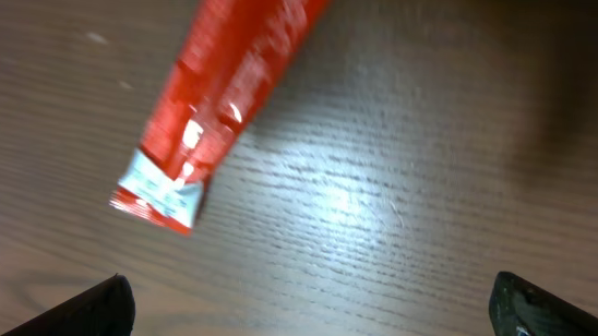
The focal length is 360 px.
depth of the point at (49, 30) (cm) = 13
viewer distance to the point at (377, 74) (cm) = 11
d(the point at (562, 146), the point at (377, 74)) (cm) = 6
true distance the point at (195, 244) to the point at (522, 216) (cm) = 13
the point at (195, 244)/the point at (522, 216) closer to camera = point at (522, 216)
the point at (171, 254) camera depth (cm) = 17
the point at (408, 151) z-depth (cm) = 12
